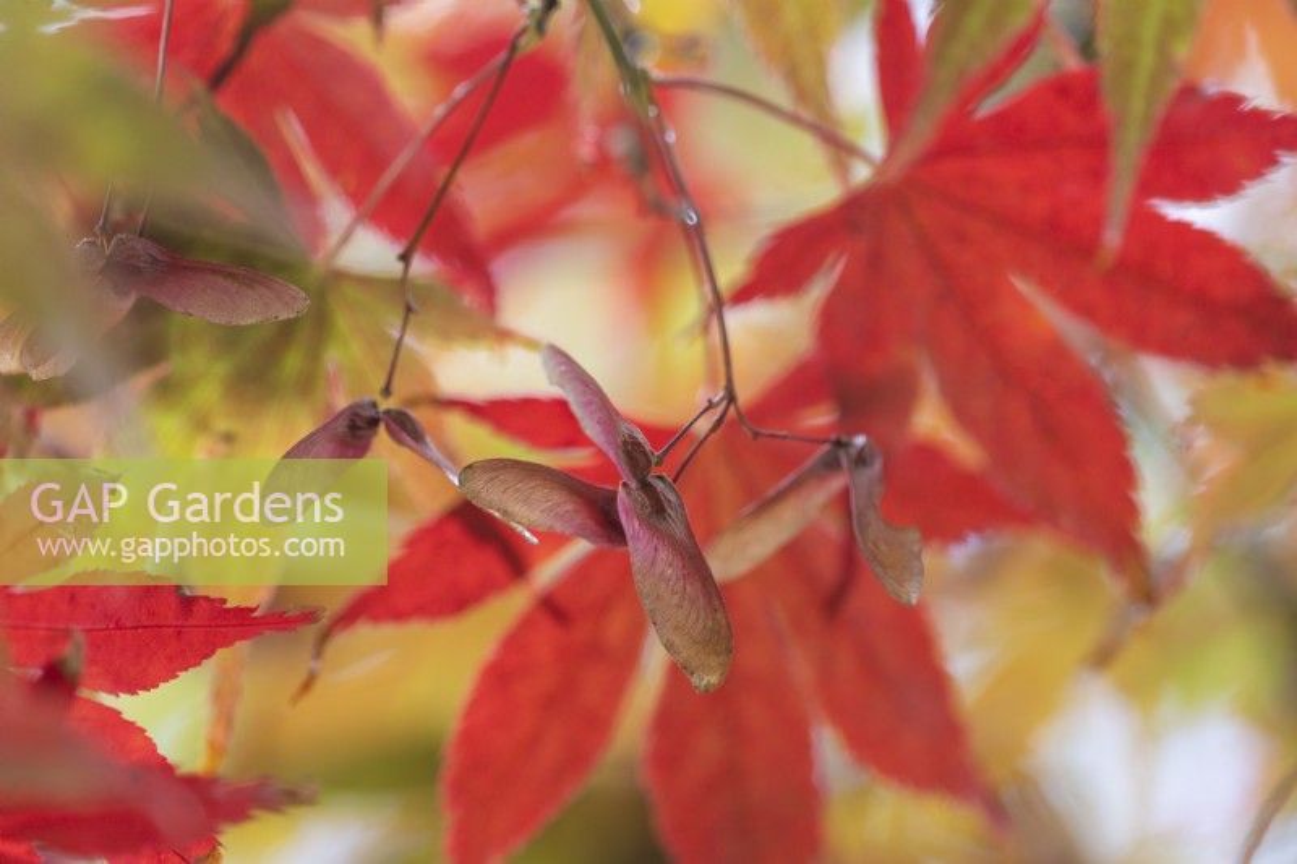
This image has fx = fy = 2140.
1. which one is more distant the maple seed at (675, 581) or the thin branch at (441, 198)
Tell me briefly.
The thin branch, it's more distant.
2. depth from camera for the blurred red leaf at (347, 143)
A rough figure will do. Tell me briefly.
About 20 cm.
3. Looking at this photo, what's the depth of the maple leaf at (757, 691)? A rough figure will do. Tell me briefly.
21 cm.
